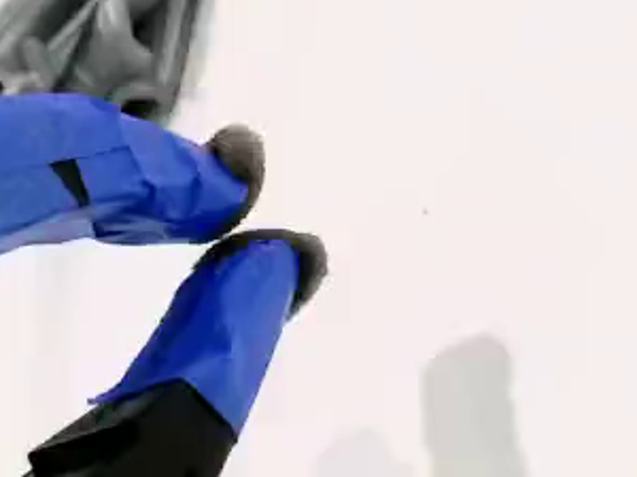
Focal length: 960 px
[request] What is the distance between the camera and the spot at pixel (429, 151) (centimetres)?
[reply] 19.0
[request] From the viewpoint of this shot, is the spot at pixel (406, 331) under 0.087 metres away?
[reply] no
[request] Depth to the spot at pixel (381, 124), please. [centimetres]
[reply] 20.8
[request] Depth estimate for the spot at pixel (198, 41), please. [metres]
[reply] 0.316
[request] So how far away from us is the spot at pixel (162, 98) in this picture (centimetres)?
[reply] 30.7
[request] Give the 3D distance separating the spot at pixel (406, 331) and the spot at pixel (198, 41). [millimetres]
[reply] 171
